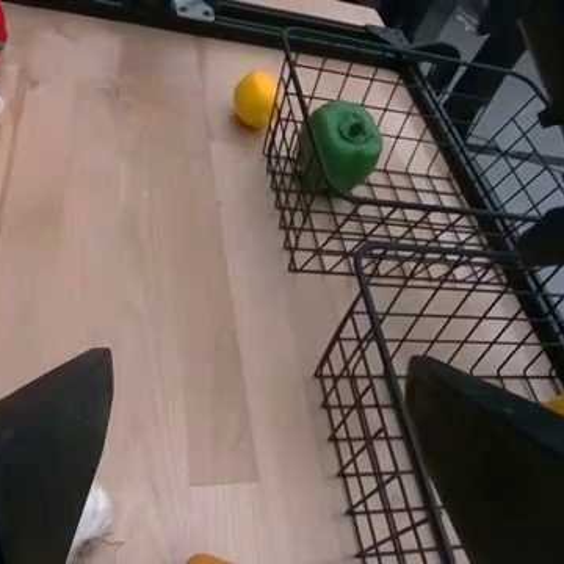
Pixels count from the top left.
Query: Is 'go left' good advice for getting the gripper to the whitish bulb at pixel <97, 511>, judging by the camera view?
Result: yes
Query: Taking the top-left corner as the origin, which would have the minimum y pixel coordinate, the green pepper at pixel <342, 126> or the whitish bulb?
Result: the green pepper
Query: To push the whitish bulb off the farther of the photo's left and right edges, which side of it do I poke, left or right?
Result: left
